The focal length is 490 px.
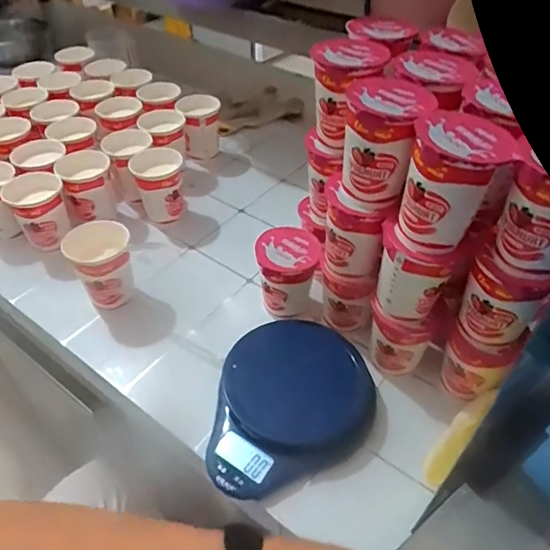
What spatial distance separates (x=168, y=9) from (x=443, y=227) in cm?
72.1

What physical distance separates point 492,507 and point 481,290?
16.4 cm

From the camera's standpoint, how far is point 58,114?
29.73 inches

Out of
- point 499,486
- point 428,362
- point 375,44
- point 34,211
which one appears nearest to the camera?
point 499,486

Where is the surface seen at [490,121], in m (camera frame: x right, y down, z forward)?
(0.156, -0.111, 0.356)

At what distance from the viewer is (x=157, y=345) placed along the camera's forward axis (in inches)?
21.07

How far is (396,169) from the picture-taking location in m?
0.39

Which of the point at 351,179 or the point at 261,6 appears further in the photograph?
the point at 261,6

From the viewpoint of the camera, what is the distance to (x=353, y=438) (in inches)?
17.42

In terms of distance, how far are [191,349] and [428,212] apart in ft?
0.98

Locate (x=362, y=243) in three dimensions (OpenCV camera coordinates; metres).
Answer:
(0.078, -0.028, 0.442)

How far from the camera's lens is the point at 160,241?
67.3 cm

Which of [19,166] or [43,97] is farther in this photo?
[43,97]

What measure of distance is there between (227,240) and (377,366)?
0.909ft

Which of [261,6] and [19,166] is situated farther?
[261,6]

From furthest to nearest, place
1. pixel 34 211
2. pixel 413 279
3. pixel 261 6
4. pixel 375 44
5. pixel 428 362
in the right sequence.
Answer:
pixel 261 6 > pixel 34 211 > pixel 428 362 > pixel 375 44 > pixel 413 279

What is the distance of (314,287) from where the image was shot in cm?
57.4

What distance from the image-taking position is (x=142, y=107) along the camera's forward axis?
74.6 cm

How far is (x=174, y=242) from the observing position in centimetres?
66.5

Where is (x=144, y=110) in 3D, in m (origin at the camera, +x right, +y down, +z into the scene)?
(-0.197, -0.248, 0.745)

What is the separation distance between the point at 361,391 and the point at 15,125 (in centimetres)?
62.1

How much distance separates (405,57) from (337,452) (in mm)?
353

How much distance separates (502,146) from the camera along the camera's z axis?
334mm
